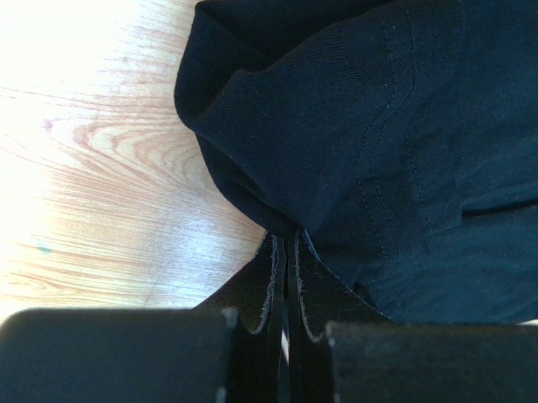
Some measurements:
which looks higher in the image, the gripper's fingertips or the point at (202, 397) The gripper's fingertips
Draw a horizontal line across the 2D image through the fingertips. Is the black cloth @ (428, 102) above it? Yes
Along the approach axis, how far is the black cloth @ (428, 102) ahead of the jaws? Approx. 4.0 cm
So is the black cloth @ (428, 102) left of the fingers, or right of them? Right
